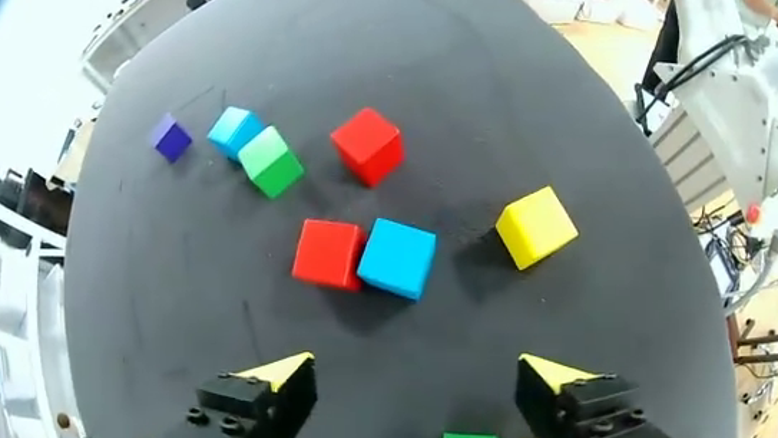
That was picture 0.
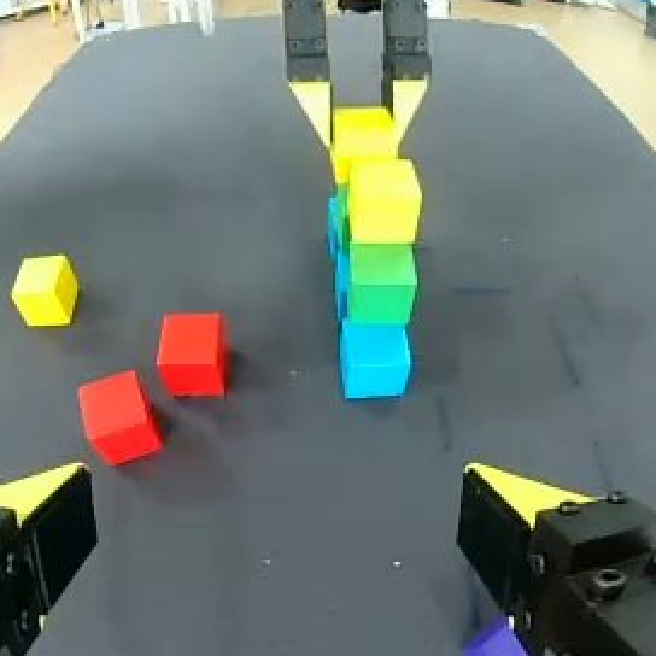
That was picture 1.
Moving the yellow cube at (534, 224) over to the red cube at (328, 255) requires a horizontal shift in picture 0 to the left.
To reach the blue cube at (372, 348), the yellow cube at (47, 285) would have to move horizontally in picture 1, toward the right.
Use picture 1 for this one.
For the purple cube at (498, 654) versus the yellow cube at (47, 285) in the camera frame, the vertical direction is down.
